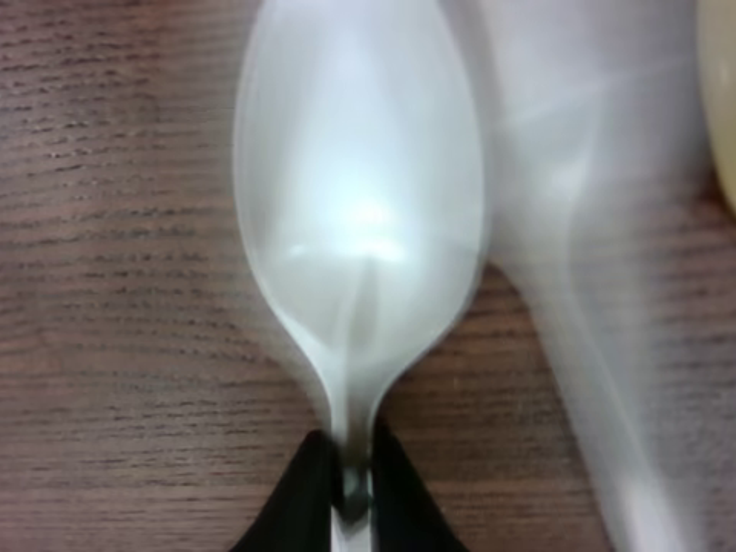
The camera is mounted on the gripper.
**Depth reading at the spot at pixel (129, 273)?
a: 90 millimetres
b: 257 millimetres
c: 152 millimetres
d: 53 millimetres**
a

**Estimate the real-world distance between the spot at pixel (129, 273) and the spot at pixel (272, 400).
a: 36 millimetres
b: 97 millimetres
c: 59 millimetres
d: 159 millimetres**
a

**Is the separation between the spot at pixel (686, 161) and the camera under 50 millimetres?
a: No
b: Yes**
a

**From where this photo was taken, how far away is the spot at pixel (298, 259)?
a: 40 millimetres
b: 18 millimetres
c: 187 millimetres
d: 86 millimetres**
d

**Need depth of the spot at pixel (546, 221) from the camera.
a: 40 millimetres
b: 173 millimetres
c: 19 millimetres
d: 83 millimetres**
d

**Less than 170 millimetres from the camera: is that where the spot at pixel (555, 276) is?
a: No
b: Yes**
b

